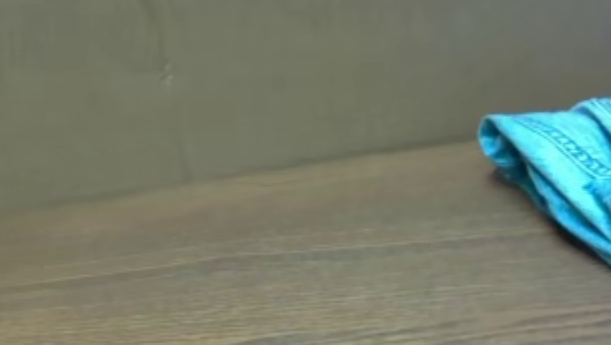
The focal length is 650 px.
1. Checking: how far is the spot at (27,75) from my camera right now, in centimetres?
Roughly 58.1 centimeters.
2. how far away is the spot at (427,229) from the camera in this shot
Use centimetres.
50.2 centimeters, roughly.
3. Along the viewing direction, how far away is the spot at (75,261), in centimetres?
The camera is 52.9 centimeters from the spot at (75,261).
